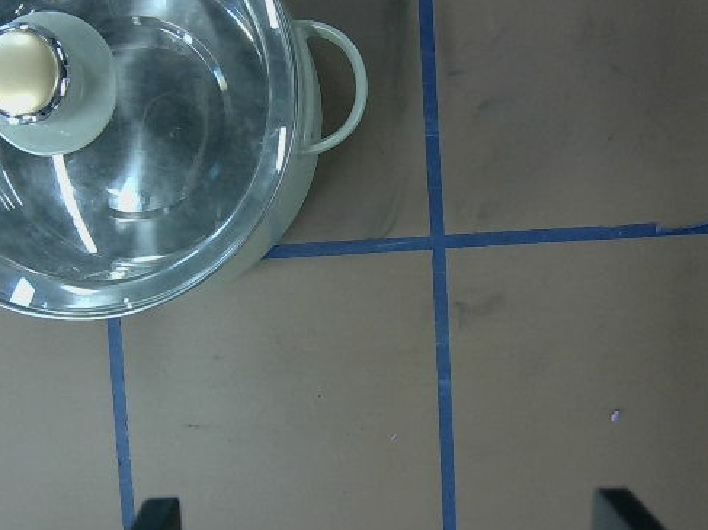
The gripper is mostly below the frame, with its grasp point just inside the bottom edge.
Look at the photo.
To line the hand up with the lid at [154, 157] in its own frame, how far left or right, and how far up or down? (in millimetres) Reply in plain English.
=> Aligning the claw with the lid at [154, 157] in gripper coordinates takes 127 millimetres to the left and 98 millimetres up.
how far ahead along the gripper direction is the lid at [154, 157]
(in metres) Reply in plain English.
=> Measured along the approach axis, the fingertips are short of the lid at [154, 157] by 0.283 metres.
